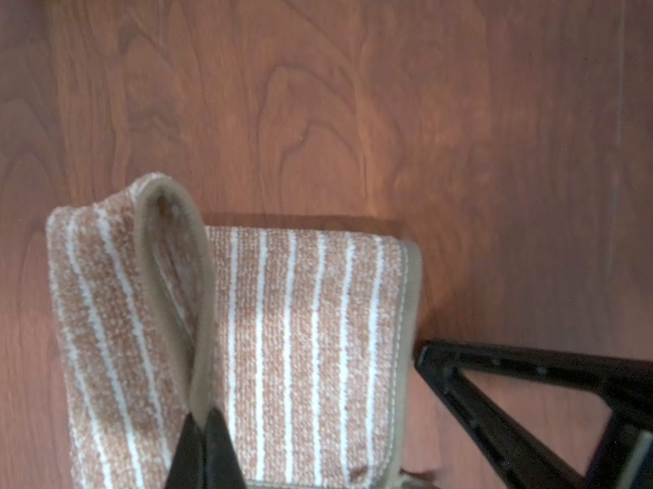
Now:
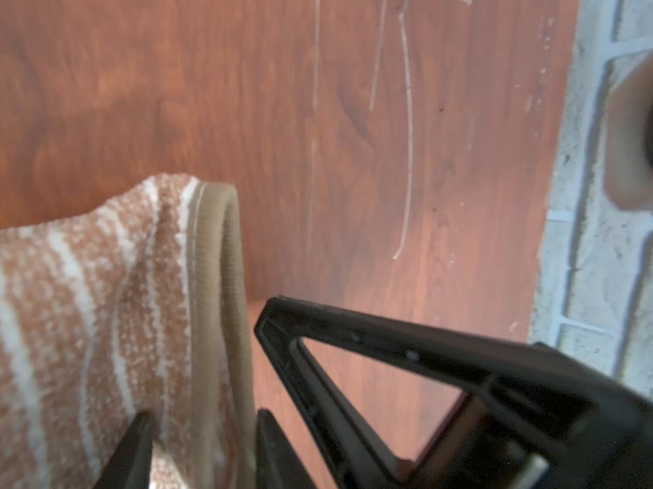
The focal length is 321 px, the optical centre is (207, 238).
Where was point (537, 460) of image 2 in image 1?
moved
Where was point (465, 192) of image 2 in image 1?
out of view
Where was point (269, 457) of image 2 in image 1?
on the gripper
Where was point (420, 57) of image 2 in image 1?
out of view
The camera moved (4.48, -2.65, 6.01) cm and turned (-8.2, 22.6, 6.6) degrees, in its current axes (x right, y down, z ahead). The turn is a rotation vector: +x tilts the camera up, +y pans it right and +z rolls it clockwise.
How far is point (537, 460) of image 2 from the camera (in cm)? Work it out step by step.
Match in image 1: it moved, so can't triangulate
Depth by eye ~ 7.6 cm
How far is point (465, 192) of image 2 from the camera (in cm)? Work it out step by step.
Match in image 1: out of view, so can't triangulate
Depth by eye ~ 18.8 cm
